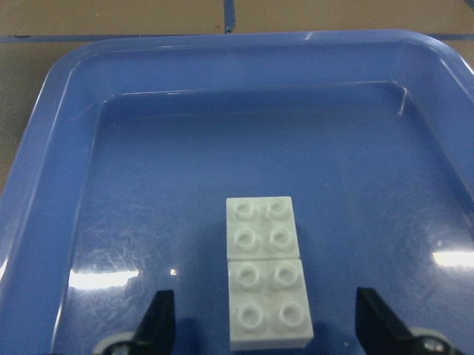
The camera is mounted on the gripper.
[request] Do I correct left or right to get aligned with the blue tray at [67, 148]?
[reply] left
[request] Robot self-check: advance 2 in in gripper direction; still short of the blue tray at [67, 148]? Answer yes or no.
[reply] No.
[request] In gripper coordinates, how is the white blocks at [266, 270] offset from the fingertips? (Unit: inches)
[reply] 0.0 to the right, 0.7 up, 0.4 back
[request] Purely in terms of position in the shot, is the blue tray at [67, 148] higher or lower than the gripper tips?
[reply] Higher.
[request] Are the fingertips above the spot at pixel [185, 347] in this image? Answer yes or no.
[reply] Yes.
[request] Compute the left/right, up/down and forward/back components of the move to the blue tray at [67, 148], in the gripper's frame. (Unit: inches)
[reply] 4.2 to the left, 2.8 up, 1.5 forward
